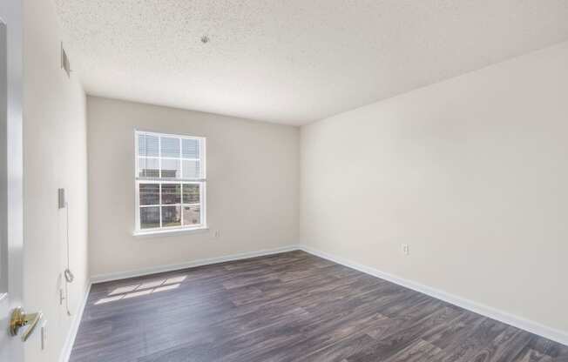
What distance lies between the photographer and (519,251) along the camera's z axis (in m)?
2.50

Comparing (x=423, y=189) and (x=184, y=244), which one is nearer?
(x=423, y=189)

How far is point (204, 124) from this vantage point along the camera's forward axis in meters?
4.38

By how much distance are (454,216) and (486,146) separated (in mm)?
806

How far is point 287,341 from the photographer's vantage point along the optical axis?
7.47ft

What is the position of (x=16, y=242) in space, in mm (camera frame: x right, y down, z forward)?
(-723, 166, 717)

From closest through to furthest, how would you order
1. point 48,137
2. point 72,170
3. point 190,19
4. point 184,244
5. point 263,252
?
point 48,137 < point 190,19 < point 72,170 < point 184,244 < point 263,252

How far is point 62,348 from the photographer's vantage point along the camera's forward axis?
194cm

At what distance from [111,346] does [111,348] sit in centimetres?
3

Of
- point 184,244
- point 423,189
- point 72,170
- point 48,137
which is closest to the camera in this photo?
point 48,137

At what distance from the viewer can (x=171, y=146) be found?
4172 mm

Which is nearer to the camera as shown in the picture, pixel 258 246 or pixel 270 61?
pixel 270 61

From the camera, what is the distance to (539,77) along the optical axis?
239 cm

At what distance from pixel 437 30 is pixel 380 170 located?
1.99 meters

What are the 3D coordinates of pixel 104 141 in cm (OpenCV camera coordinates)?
(-245, -54, 364)

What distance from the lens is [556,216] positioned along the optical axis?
229cm

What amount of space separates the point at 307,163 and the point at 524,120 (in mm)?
3314

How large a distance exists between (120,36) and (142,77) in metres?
0.83

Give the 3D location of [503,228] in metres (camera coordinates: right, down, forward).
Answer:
(2.15, 0.46, 2.60)

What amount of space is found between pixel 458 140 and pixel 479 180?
488 millimetres

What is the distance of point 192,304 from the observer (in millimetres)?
2959

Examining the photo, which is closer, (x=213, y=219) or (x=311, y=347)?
(x=311, y=347)

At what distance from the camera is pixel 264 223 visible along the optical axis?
197 inches
